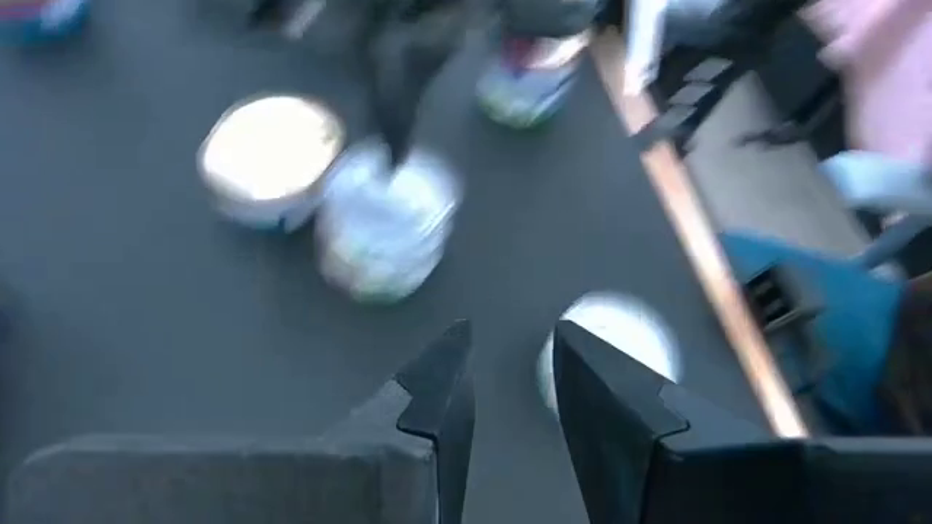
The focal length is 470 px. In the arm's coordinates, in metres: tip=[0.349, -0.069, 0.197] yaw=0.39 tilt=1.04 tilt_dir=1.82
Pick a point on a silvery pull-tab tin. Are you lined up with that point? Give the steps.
Silvery pull-tab tin: pixel (273, 143)
Going straight down, the gripper lands at: (409, 519)
Offset right in the picture ≈ -0.122 m
Offset up in the picture ≈ 0.224 m
Picture right, in the arm's axes = (cos(yaw), sin(yaw)) = (cos(0.39), sin(0.39)) = (0.925, 0.380)
Picture up, in the arm's axes = (-sin(yaw), cos(yaw)) = (-0.380, 0.925)
Move = offset right × picture right + offset up × picture up = -0.122 × (0.925, 0.380) + 0.224 × (-0.380, 0.925) = (-0.198, 0.161) m
New position = tip + move = (0.349, -0.069) + (-0.198, 0.161) = (0.151, 0.092) m
Distance to move = √((-0.198)² + 0.161²) = 0.255 m
Lined up (within 0.02 m)? 0.255 ≥ 0.02, so no
